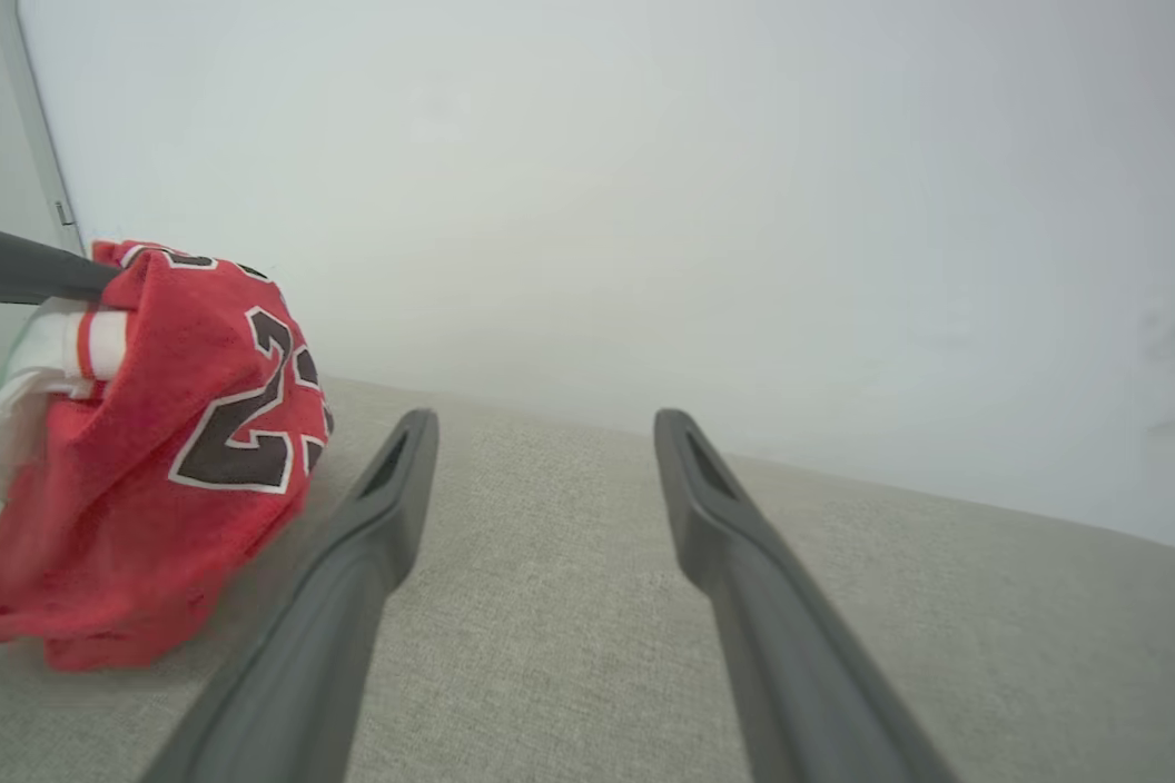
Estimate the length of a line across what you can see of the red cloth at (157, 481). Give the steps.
Real size: about 17.8 cm
Endpoints: (87, 669), (239, 266)
Apparent size = sqrt((239 - 87)^2 + (669 - 266)^2) = 431 px
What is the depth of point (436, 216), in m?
0.62
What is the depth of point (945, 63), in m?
0.43
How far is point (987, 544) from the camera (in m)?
0.33
